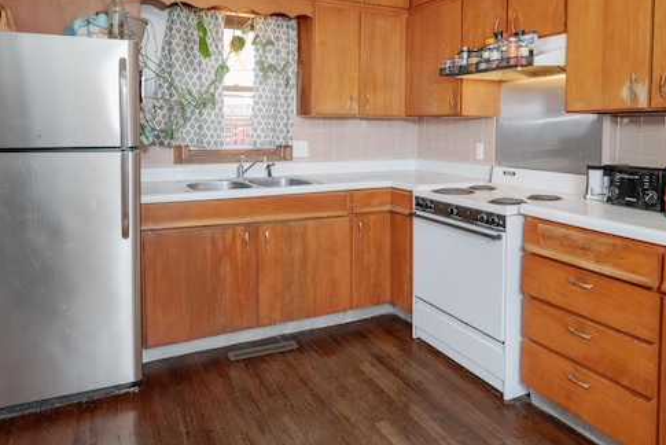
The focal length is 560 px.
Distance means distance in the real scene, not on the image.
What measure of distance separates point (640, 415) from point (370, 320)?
1944 millimetres

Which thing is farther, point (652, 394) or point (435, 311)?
point (435, 311)

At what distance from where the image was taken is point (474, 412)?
2.51 metres

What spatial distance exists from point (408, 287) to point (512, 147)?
110cm

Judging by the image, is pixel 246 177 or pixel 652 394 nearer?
pixel 652 394

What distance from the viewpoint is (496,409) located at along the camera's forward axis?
2.54m

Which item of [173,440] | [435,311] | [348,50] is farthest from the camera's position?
[348,50]

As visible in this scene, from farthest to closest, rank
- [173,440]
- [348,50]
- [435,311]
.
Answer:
[348,50] → [435,311] → [173,440]

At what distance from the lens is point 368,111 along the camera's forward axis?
12.9ft

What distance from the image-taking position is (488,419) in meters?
2.45

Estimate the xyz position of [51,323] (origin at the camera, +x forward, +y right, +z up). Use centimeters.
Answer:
(252, -125, -45)

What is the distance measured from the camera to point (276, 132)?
3.88 metres

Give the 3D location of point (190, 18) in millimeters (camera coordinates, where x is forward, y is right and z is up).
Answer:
(3470, -886, 1269)

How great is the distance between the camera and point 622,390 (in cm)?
206

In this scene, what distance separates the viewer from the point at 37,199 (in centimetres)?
244

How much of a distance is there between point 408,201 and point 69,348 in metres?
2.01

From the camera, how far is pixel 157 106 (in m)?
3.45

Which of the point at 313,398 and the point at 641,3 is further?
the point at 313,398

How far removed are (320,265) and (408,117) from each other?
1.43 meters

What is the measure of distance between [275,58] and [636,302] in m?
2.74

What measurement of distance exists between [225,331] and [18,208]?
4.26 feet

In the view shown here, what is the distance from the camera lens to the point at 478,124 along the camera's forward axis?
12.4 ft

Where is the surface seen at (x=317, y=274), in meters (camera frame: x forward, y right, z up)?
(3.48, -0.09, -0.32)
